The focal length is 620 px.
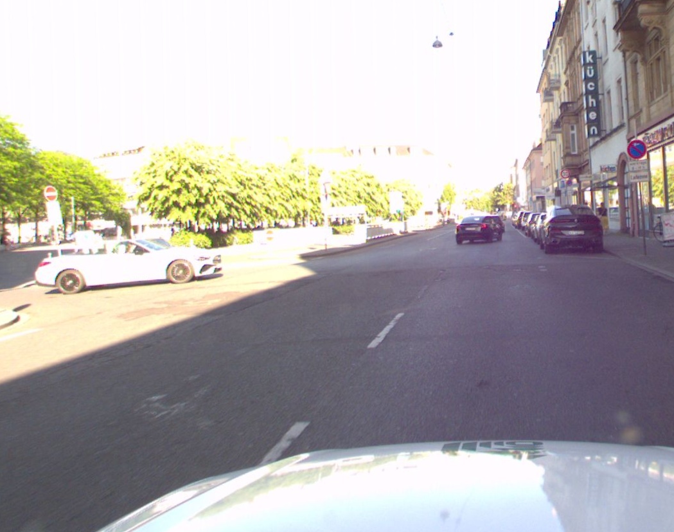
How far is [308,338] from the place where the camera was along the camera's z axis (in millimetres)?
8452

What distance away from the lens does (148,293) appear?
18007 millimetres

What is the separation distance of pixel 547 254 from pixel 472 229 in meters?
10.0

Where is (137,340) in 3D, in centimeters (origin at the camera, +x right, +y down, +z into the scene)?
(-273, 102, 1015)

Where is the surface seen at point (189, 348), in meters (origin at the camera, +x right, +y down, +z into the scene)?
(-1.72, 0.99, 8.68)

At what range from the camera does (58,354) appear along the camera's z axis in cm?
951

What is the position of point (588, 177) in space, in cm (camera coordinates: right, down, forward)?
(1593, -548, 3681)

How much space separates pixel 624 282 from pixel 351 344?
21.6ft

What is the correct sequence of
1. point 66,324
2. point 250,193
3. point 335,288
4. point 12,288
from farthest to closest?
point 250,193 → point 12,288 → point 335,288 → point 66,324

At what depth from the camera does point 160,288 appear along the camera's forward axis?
19.0 metres

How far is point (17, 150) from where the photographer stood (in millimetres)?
60880

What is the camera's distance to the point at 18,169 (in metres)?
65.2

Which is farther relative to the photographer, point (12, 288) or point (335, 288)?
point (12, 288)

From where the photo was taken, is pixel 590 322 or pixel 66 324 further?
pixel 66 324

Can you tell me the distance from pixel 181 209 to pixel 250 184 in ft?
40.7

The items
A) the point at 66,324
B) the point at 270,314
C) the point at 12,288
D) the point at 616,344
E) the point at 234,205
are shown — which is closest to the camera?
the point at 616,344

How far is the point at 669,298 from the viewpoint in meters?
9.20

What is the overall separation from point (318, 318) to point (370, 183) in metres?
63.6

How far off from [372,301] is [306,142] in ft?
173

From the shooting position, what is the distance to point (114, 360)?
861cm

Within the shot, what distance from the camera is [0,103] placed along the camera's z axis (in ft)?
208

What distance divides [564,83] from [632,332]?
47661 mm

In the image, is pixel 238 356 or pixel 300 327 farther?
pixel 300 327
